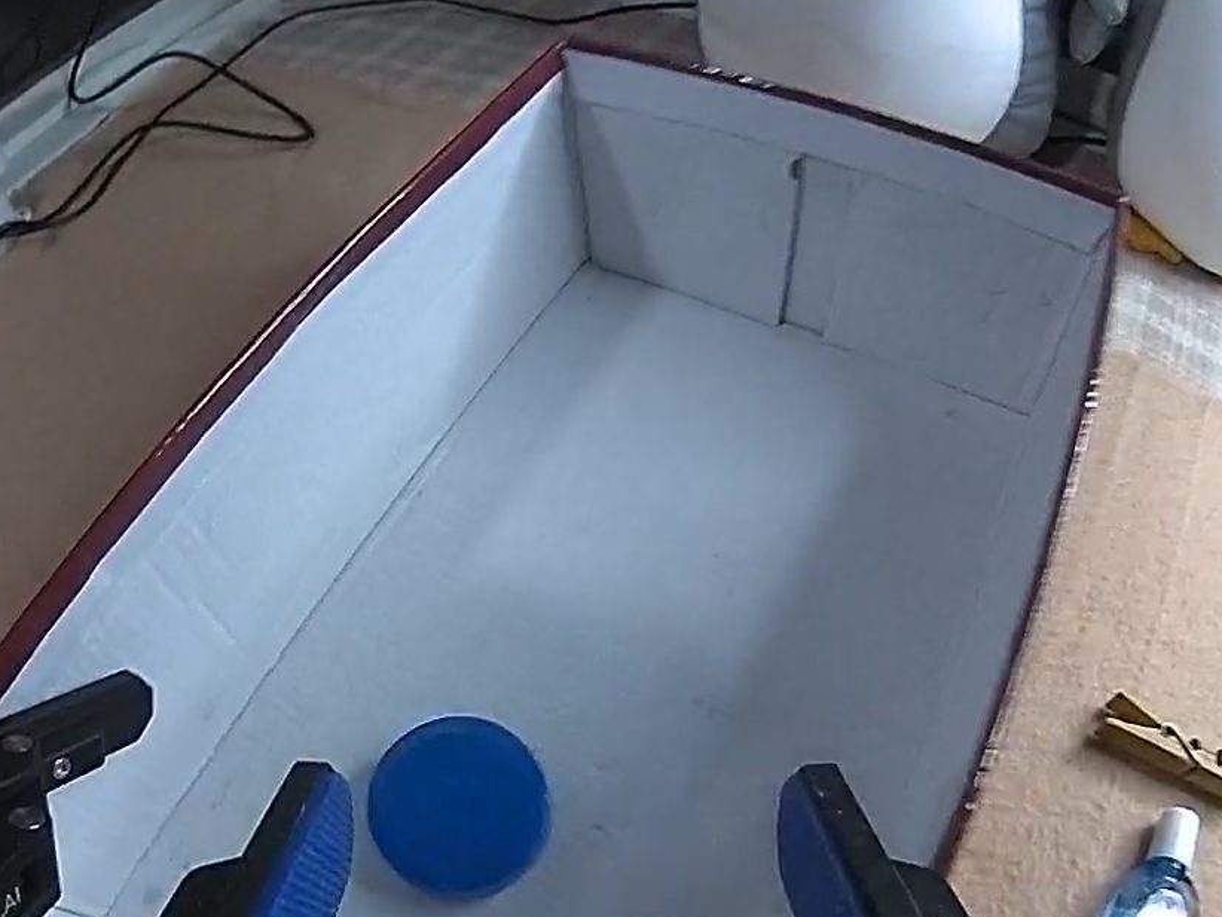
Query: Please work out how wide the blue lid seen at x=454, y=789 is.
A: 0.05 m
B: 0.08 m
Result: A: 0.05 m
